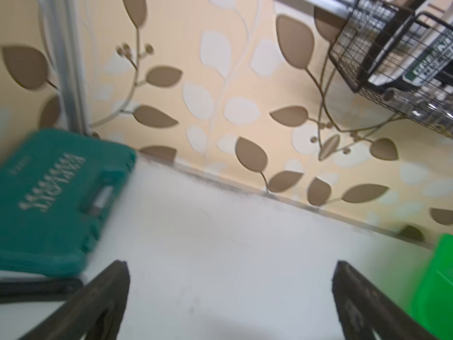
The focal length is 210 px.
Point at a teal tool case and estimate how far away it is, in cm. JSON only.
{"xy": [33, 193], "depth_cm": 32.1}
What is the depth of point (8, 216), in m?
0.290
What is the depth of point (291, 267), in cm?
42.4
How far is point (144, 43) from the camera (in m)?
0.411
